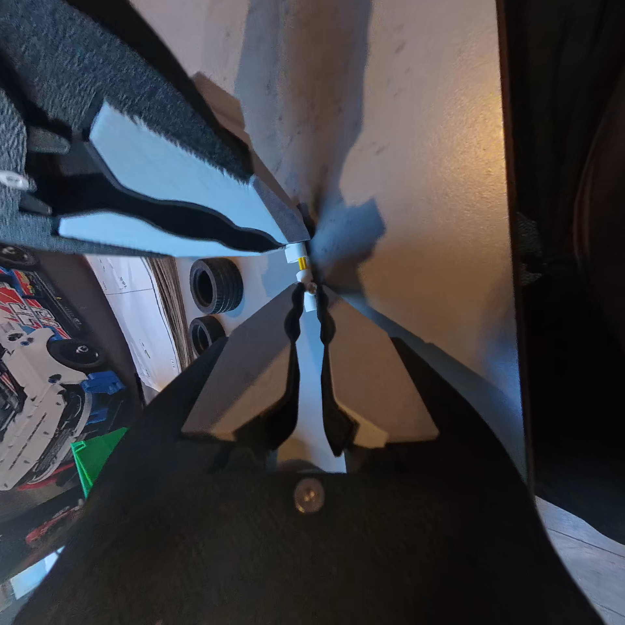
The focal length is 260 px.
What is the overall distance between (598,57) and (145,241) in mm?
210

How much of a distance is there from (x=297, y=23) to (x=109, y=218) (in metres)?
0.135

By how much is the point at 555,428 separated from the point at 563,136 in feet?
0.535

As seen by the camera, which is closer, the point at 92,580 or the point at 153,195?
the point at 92,580

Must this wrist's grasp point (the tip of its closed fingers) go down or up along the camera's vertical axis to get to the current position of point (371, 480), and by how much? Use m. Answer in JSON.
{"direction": "down", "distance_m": 0.048}

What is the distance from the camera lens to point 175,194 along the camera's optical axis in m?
0.089

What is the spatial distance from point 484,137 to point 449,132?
0.49 inches

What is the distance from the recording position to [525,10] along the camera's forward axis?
0.397 ft

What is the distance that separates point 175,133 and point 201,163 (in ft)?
0.034

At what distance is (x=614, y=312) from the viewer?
0.355 feet

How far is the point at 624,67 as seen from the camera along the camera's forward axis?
108 millimetres

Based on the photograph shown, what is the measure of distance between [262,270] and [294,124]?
89 mm

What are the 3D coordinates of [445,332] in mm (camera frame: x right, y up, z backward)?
(58, -9, -115)

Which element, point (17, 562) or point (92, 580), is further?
point (17, 562)

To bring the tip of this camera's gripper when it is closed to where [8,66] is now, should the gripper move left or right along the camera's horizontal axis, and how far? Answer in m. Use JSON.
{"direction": "left", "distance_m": 0.058}

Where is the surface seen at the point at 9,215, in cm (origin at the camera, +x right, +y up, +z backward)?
(-9.6, 3.1, -8.3)

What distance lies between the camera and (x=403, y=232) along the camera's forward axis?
11.8cm

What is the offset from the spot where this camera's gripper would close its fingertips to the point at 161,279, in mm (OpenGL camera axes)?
(-152, 18, -111)

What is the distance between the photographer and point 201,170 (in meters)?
0.081

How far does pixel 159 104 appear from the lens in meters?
0.062

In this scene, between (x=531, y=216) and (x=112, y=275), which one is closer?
(x=531, y=216)

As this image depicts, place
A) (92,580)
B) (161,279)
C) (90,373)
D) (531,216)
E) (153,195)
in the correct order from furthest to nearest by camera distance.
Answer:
(90,373) → (161,279) → (531,216) → (153,195) → (92,580)

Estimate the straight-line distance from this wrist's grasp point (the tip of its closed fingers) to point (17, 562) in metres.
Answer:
0.522

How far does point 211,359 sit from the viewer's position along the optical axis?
8.6cm

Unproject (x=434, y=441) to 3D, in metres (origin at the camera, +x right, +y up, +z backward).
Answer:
(0.029, -0.031, -0.063)

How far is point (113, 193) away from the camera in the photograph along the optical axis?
0.303 feet

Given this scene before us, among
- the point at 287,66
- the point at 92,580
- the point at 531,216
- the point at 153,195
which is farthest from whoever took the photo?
the point at 287,66
